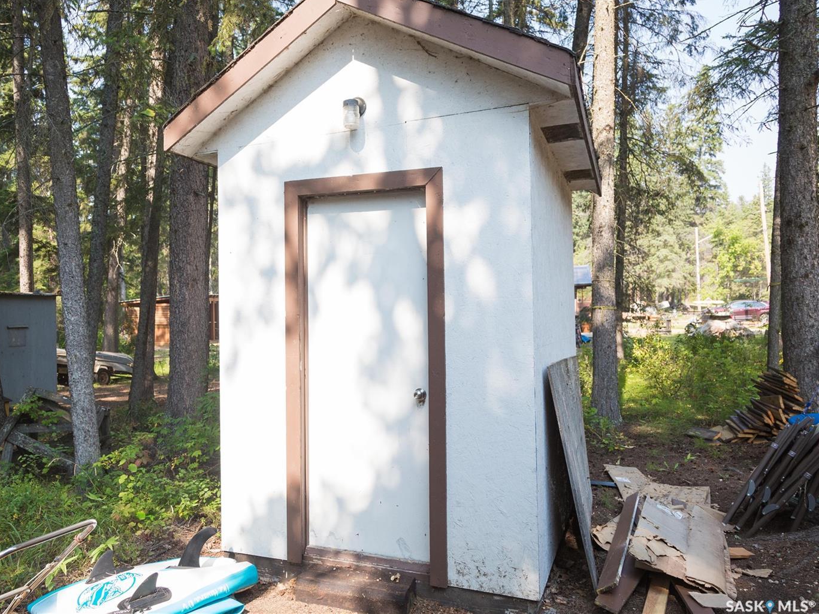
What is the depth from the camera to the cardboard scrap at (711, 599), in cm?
371.7
